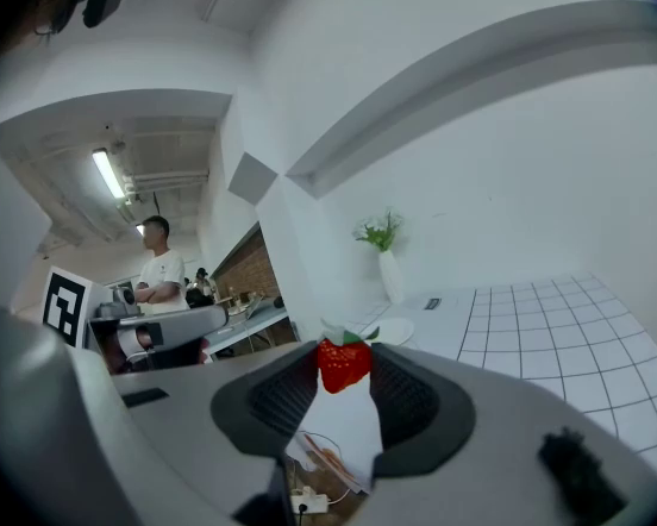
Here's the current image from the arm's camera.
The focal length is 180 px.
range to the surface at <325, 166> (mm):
763
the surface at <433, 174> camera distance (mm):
458
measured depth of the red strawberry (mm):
101
